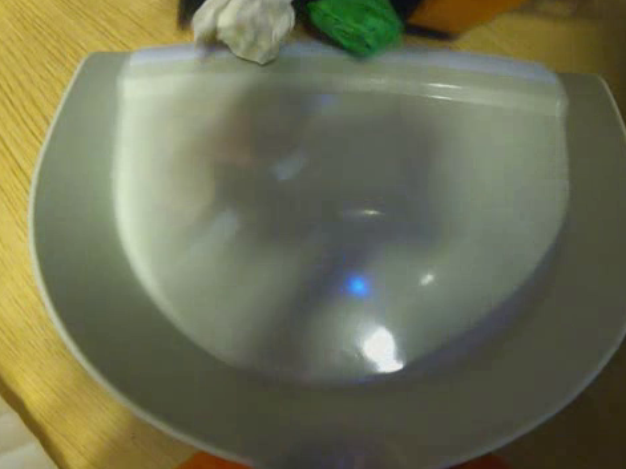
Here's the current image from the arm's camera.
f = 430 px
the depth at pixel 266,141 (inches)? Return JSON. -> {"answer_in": 6.6}
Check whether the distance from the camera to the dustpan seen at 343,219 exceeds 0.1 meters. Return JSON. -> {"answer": true}
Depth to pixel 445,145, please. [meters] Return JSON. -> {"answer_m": 0.163}
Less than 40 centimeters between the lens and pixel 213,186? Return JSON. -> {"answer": true}
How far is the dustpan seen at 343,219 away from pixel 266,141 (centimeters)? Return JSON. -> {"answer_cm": 4.8}
